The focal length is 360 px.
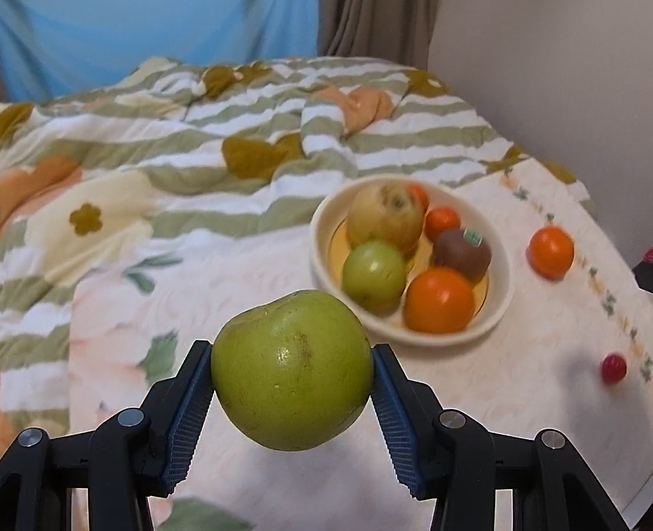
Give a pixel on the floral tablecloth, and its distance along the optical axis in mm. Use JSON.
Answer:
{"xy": [236, 280], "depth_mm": 320}

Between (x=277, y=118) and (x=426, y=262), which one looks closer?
(x=426, y=262)

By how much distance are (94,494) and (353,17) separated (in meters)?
1.507

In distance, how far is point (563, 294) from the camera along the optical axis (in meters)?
0.342

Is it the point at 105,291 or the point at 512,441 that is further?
the point at 105,291

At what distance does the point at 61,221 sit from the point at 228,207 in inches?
13.03

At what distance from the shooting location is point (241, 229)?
598 millimetres

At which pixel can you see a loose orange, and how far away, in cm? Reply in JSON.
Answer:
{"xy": [551, 252], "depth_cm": 33.6}

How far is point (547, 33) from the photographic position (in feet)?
2.393

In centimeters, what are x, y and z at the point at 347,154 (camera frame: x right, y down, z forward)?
(4.8, -23.2, 72.9)

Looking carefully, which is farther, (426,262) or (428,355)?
(426,262)

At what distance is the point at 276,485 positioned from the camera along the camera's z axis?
0.214 metres

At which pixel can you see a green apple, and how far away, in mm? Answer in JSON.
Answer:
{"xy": [292, 370], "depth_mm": 92}

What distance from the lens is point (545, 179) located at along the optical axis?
1.532 ft

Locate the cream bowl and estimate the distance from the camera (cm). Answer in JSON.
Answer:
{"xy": [500, 298], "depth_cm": 30.0}

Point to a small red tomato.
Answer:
(612,367)

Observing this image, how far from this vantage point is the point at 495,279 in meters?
0.326

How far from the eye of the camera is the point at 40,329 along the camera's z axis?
0.439 m

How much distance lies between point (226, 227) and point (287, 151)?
0.215 metres

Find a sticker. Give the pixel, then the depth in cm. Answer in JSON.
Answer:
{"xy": [473, 237], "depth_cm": 31.1}

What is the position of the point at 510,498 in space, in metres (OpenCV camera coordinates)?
(0.150, 0.183, 0.211)

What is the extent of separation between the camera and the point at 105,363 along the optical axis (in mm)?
251

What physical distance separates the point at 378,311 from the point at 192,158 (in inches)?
21.83
